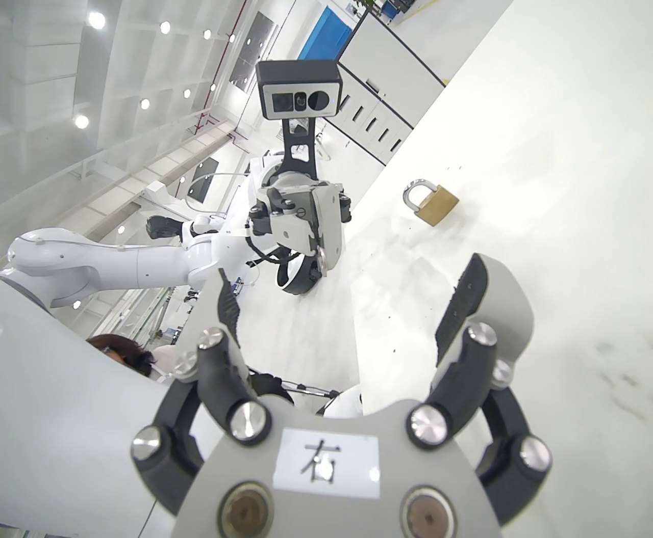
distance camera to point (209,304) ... 9.3 cm
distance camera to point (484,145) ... 28.8 cm
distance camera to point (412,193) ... 38.9 cm
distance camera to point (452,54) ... 220.9 cm
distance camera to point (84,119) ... 296.5 cm
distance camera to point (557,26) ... 25.4 cm
